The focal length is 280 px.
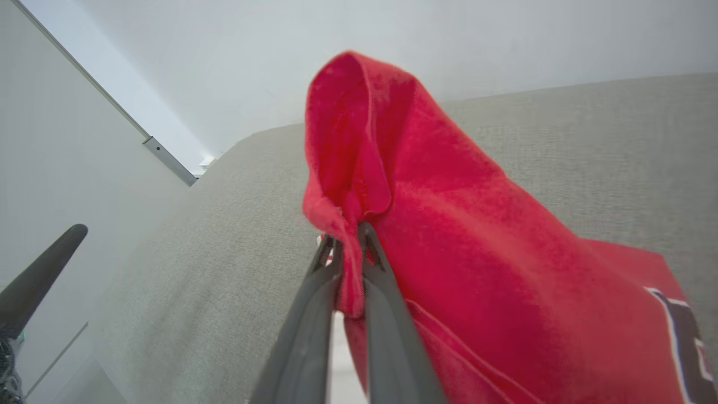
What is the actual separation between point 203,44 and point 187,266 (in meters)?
0.642

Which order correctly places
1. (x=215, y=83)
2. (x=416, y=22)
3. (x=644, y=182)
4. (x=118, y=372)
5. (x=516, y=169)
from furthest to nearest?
(x=215, y=83) → (x=416, y=22) → (x=118, y=372) → (x=516, y=169) → (x=644, y=182)

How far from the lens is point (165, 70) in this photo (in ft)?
2.716

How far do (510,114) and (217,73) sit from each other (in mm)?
772

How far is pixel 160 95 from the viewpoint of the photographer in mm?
885

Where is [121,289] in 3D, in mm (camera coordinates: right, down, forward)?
(-359, 100, 405)

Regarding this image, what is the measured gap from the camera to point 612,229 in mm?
175

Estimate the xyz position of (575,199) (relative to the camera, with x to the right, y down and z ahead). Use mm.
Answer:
(159, -18, 199)

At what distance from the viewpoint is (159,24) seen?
0.705m

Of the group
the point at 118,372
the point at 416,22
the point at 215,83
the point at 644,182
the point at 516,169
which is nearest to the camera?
the point at 644,182

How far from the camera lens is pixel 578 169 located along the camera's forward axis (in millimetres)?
217

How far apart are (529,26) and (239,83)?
0.680 metres

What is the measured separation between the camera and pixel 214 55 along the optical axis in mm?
709

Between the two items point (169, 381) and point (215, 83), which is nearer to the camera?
point (169, 381)

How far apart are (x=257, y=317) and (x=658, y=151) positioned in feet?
1.168

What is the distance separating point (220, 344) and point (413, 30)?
55.6 cm

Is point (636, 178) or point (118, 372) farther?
point (118, 372)

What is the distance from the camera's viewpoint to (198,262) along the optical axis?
0.354m

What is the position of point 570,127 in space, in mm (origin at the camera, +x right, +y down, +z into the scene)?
(200, -91, 255)

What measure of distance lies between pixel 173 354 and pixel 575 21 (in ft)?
2.187

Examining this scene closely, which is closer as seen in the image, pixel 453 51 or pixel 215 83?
pixel 453 51

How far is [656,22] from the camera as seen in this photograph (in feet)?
1.110

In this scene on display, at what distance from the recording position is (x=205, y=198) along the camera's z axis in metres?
0.489
